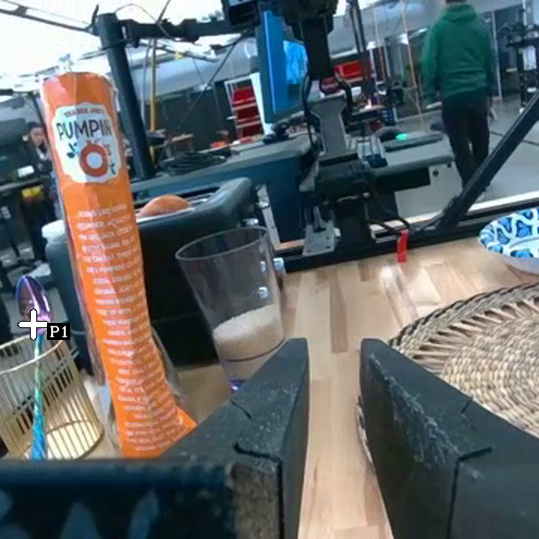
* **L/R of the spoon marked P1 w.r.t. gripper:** Left.
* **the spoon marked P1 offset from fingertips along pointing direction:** 0.308 m.
